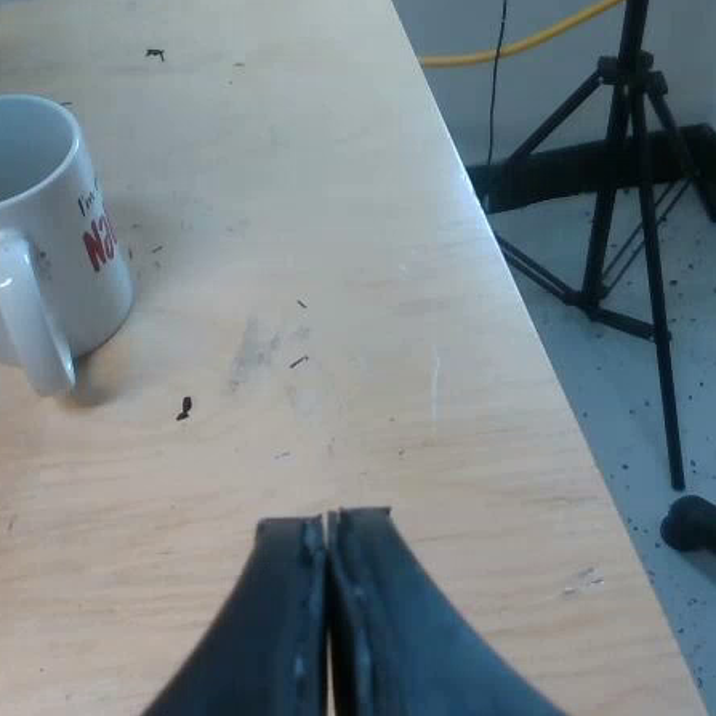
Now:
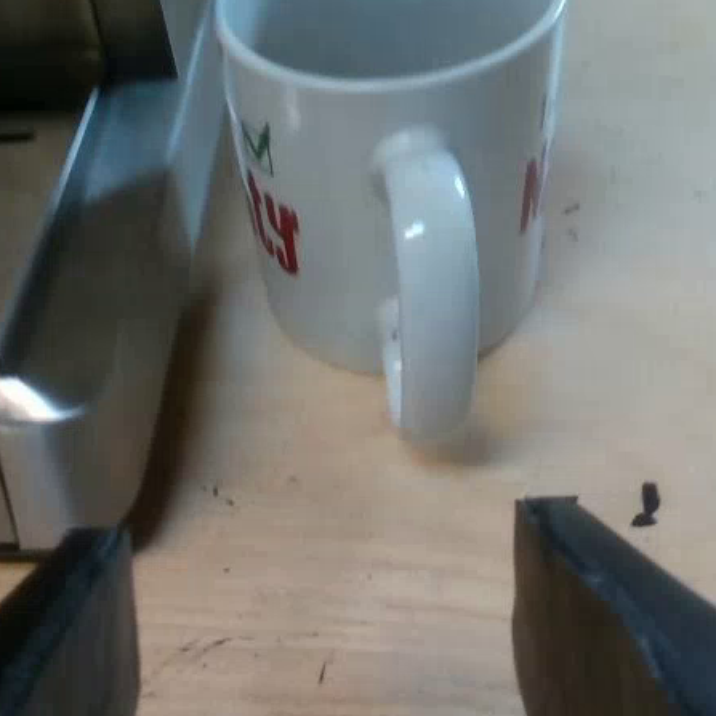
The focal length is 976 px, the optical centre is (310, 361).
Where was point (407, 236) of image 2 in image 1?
[1, 286]
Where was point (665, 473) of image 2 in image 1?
[196, 390]
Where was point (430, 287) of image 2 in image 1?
[21, 311]
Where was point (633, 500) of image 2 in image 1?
[178, 407]
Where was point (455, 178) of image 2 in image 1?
[24, 252]
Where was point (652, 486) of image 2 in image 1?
[188, 398]
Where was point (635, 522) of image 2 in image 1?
[178, 418]
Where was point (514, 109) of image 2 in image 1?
[63, 211]
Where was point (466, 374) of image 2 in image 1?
[57, 352]
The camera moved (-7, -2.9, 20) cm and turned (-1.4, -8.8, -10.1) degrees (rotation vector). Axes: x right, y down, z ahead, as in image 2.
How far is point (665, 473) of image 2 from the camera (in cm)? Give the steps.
Match in image 1: (196, 390)
Lens distortion: small
With the camera's turn undone = (196, 390) rotated by (1.4, 8.8, 10.1) degrees = (344, 359)
Shift in x = 344 - 665 = -321 px
Pixels from centre = 344 - 310 = 34 px
Depth = (focal length * move right - pixels from centre * move ahead) / shift = (976 * (-7) - 34 * 20) / (-321) = (-6832 - 680) / (-321) = -7512 / (-321) = 23.4 cm
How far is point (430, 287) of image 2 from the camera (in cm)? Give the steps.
Match in image 1: (21, 311)
Lens distortion: small
With the camera's turn undone = (21, 311) rotated by (1.4, 8.8, 10.1) degrees = (192, 254)
Shift in x = 192 - 430 = -238 px
Pixels from centre = 192 - 310 = -118 px
Depth = (focal length * move right - pixels from centre * move ahead) / shift = (976 * (-7) - (-118) * 20) / (-238) = (-6832 - (-2360)) / (-238) = -4472 / (-238) = 18.8 cm
